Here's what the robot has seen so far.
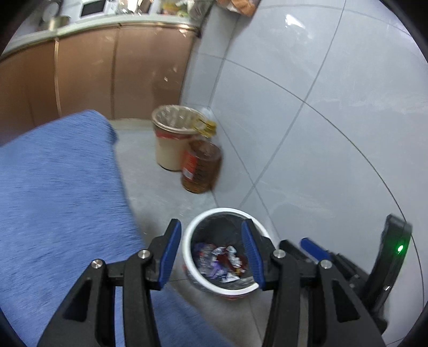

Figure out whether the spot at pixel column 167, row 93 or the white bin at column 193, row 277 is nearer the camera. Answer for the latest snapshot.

white bin at column 193, row 277

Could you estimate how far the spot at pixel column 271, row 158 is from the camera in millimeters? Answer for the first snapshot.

431

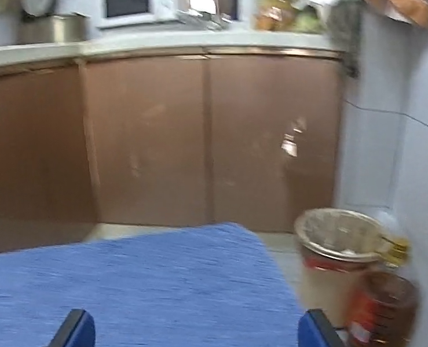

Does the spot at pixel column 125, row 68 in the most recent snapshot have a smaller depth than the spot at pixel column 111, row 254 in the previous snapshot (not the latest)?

no

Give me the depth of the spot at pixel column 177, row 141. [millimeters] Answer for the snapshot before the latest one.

703

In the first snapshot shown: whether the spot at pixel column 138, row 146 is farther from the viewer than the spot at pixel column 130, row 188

yes

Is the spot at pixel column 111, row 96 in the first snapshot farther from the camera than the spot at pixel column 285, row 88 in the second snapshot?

no

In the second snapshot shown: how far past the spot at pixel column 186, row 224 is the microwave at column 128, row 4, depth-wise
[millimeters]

231

